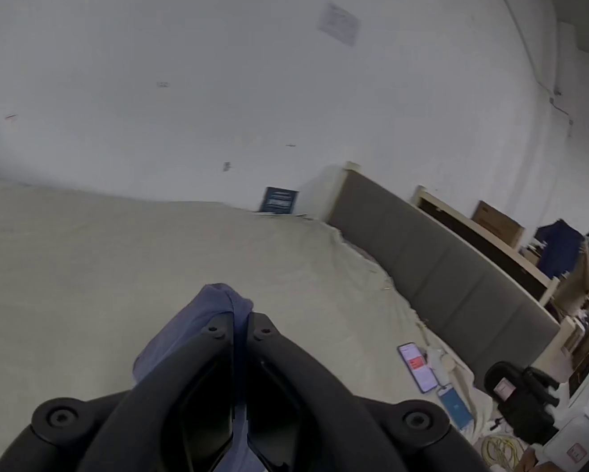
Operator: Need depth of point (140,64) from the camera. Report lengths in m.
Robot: Roughly 0.641 metres from the viewpoint.
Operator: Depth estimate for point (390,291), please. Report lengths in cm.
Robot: 89.1 centimetres or so.
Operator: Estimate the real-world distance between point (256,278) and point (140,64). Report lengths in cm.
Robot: It comes to 85.7 centimetres.
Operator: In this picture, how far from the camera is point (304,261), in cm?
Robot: I'd estimate 90.9 centimetres.
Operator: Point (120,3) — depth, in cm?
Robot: Point (120,3) sits about 46.9 centimetres away.
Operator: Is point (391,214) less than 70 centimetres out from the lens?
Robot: Nope
